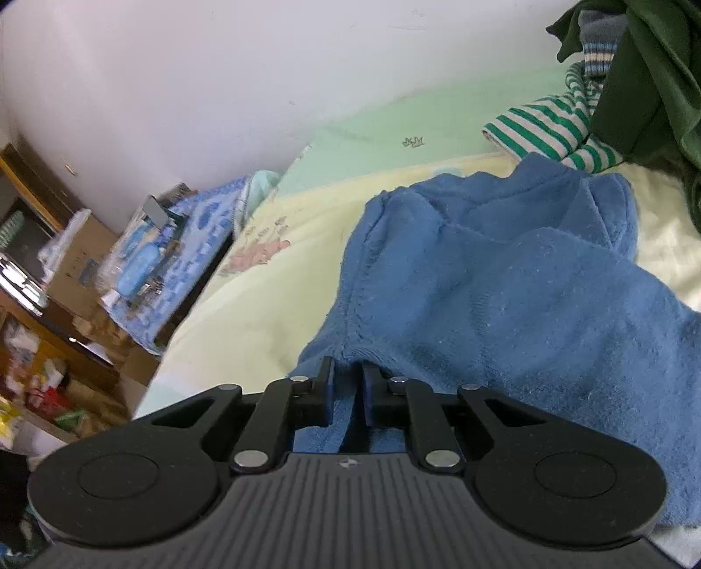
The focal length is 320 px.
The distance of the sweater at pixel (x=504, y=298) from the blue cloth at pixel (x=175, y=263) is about 63.1 centimeters.
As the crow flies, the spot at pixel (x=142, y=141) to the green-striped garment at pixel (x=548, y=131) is 107.9 centimeters.
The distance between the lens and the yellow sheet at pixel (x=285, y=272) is 34.8 centimeters.
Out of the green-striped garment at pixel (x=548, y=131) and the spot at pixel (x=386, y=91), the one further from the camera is the spot at pixel (x=386, y=91).
